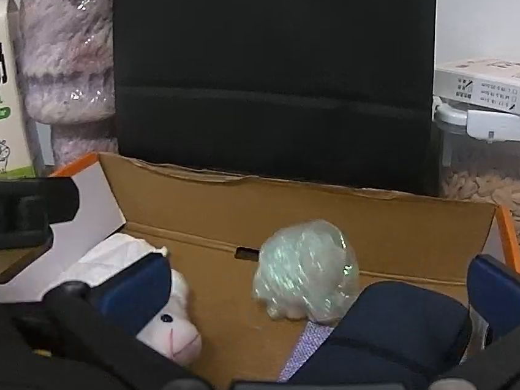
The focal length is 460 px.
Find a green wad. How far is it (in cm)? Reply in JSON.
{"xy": [308, 275], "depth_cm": 25.6}
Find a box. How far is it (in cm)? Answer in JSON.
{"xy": [320, 205], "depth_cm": 31.3}
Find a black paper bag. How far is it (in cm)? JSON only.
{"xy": [277, 2], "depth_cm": 29.6}
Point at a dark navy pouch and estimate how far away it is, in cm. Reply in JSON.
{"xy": [400, 327], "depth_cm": 22.6}
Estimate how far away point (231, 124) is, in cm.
33.2
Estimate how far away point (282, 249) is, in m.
0.261
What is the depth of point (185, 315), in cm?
23.0
